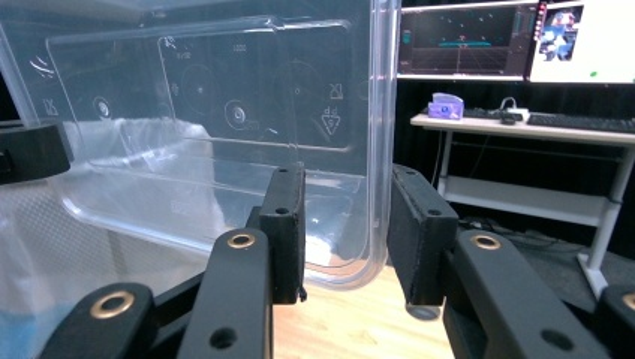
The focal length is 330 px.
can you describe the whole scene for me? black gripper fingers are holding the edge of a clear plastic container, which is tilted so it fills much of the view. behind it on the left there's a mesh-like surface with some whitish, see-through plastic, and a light wood surface is below. on the right, a white desk with keyboards and a small purple item stands in front of bright screens.
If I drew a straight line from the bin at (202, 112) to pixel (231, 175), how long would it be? 4.0 centimetres
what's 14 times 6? 14 times 6 is 84.
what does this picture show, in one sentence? a black robotic gripper grasping the side of a transparent plastic container, with a desk and screens in the background.
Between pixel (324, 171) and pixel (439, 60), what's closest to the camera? pixel (324, 171)
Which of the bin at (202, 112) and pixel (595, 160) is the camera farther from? pixel (595, 160)
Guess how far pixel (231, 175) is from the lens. 18.9 centimetres
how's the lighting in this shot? dim background with bright screens
